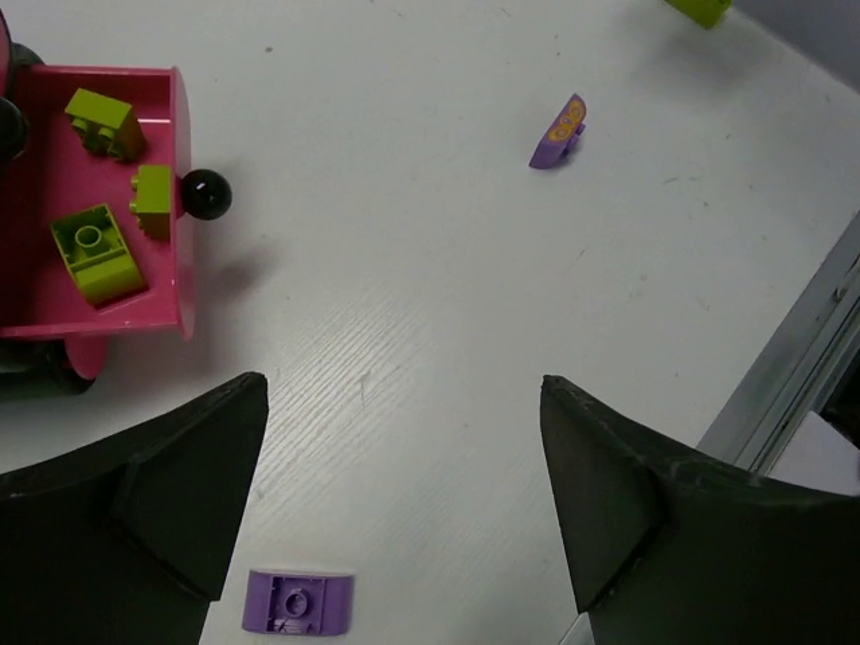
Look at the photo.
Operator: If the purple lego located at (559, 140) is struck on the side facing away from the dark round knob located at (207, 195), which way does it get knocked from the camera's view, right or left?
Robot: left
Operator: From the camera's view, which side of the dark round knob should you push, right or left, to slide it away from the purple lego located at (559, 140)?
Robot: right
